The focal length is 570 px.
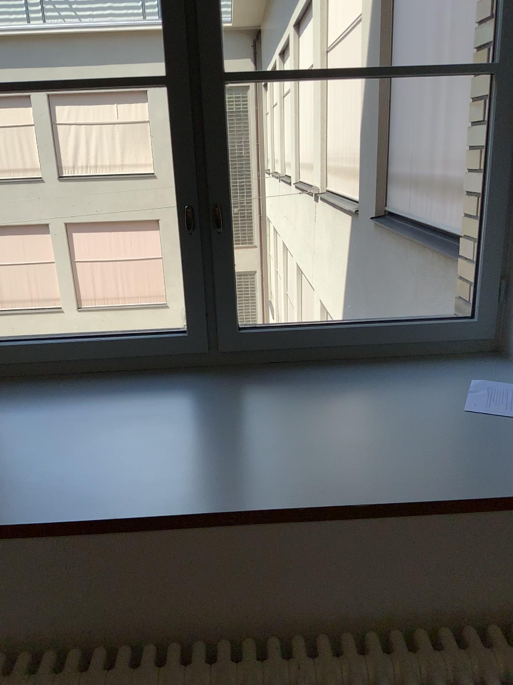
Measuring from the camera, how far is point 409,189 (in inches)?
159

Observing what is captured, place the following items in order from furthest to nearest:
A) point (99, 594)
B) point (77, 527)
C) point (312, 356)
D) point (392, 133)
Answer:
point (392, 133), point (312, 356), point (99, 594), point (77, 527)

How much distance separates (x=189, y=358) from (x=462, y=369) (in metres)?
0.80

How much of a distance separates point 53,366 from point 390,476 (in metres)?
1.07

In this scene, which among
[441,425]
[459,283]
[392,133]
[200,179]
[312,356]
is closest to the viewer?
[441,425]

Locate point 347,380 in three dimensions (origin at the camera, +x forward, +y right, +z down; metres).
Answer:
(1.59, 0.26, 0.13)

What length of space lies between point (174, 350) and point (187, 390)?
0.21 metres

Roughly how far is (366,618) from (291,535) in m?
0.24

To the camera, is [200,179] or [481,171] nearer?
[200,179]

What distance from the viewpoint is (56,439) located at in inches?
51.5

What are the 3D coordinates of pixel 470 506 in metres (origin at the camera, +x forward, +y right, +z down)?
(1.05, 0.40, 0.31)

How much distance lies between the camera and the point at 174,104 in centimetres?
151

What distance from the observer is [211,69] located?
1504mm

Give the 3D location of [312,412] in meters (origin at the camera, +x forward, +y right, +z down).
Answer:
(1.39, 0.14, 0.19)

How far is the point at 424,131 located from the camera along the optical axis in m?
3.91

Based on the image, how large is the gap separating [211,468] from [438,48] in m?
3.49

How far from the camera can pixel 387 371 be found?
1642 millimetres

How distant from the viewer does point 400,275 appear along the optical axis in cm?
391

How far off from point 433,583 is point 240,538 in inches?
15.4

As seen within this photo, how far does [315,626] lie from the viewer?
112 cm

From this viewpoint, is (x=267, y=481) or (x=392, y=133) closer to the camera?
(x=267, y=481)

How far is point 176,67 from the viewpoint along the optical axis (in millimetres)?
1469

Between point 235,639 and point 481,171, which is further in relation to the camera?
point 481,171
